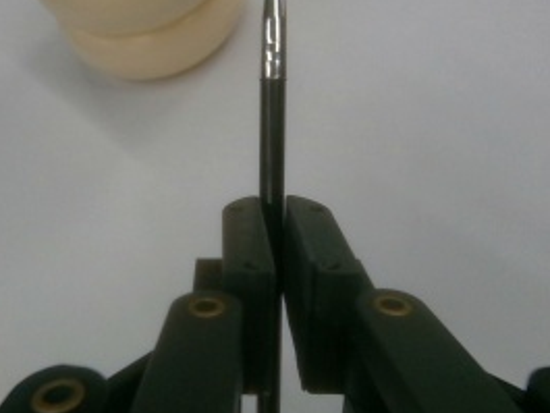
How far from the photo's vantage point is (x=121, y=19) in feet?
0.638

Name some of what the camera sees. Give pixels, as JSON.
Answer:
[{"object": "thin black pen", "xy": [272, 111]}]

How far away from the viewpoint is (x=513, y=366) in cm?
18.0

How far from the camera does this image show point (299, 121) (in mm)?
230

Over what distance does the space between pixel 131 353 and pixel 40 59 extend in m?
0.185

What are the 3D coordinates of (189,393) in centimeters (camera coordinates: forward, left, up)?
(4.9, 0.9, -2.1)

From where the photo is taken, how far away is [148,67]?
0.223 meters

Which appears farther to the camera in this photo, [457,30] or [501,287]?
[457,30]

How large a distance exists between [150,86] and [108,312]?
125 mm

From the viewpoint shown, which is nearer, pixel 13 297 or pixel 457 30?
pixel 13 297

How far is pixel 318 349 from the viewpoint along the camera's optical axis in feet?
0.244

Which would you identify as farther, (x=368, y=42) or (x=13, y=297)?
(x=368, y=42)

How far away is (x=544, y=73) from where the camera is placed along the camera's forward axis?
237 millimetres

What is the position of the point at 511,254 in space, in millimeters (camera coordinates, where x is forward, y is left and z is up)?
(199, -98, -20)

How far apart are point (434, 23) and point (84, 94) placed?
0.197 m

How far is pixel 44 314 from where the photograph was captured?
0.630ft

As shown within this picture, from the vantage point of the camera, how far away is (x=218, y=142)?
0.227 metres

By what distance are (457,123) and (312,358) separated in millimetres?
184
